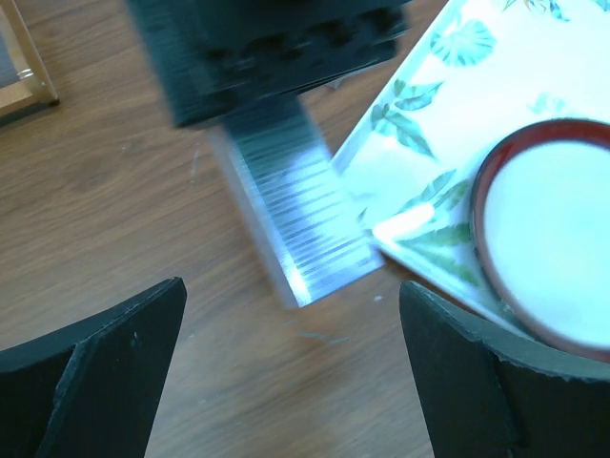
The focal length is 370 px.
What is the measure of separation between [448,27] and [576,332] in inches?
12.13

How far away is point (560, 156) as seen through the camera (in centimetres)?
31.8

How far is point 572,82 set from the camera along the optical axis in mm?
355

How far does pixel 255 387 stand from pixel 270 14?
24.0 cm

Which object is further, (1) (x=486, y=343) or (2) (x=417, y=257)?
(2) (x=417, y=257)

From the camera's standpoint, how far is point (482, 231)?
0.952 ft

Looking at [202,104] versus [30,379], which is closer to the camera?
[30,379]

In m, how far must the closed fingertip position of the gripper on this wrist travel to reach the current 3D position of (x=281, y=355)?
0.145

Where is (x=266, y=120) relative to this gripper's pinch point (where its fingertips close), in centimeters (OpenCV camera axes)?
(-1.3, -7.6, 2.3)

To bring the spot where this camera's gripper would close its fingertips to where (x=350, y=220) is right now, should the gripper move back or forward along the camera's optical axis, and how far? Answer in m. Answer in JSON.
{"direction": "forward", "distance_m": 0.025}

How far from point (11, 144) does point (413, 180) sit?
1.171 feet

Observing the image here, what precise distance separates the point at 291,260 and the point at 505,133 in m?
0.274

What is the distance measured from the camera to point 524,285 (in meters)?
0.283

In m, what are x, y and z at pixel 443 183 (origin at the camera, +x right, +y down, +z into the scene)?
(0.114, -0.042, 0.319)

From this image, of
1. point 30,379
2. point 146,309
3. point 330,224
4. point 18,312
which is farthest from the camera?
point 18,312

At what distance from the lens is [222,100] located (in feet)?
0.410

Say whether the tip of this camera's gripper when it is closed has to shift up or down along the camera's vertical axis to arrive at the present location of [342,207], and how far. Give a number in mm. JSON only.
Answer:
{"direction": "up", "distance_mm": 36}

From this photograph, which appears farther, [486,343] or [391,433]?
[391,433]

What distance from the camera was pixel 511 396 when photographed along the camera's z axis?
68mm

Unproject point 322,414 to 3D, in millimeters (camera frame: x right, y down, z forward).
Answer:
(8, 130, 264)

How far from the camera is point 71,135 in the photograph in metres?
0.332

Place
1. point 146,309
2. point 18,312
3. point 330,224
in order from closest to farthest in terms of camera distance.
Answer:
point 146,309 < point 330,224 < point 18,312

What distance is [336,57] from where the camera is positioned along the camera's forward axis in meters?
0.127

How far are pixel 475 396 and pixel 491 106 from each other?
1.088ft

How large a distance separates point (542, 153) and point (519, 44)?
0.435ft

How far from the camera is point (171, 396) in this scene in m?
0.265

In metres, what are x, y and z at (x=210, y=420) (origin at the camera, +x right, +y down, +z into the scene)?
(-0.071, 0.133, 0.261)
